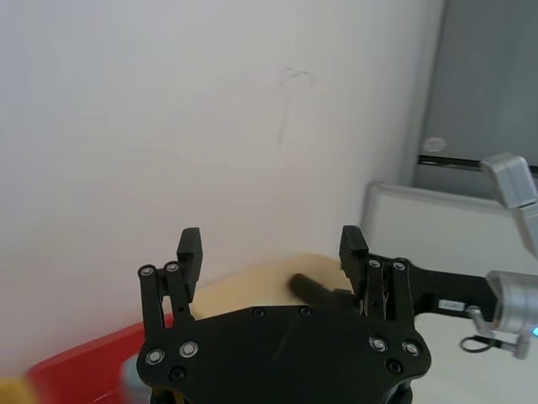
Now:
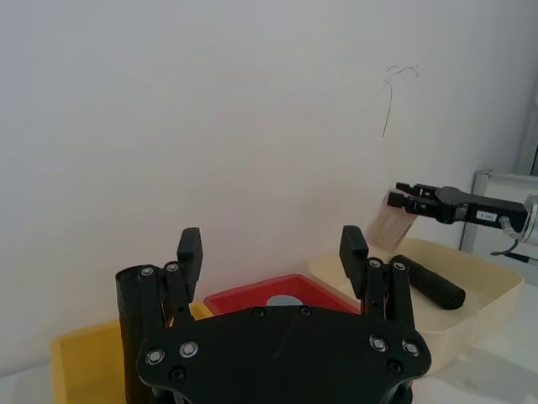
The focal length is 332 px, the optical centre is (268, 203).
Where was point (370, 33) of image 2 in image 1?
[262, 24]
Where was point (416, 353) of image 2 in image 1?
on the gripper
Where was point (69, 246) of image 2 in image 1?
out of view
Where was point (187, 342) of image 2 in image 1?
on the gripper
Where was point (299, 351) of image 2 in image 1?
on the gripper
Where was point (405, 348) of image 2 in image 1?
on the gripper
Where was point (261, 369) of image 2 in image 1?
on the gripper
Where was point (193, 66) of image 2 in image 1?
out of view
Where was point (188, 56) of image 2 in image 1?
out of view
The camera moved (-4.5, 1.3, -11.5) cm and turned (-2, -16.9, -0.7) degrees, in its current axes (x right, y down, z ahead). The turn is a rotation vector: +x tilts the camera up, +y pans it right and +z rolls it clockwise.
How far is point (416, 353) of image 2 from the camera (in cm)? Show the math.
Same point in image 1: it moves with the camera, so can't triangulate
Depth by eye ~ 10.9 cm
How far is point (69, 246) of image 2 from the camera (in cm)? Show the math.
Same point in image 1: out of view, so can't triangulate
Depth by eye ~ 39.9 cm
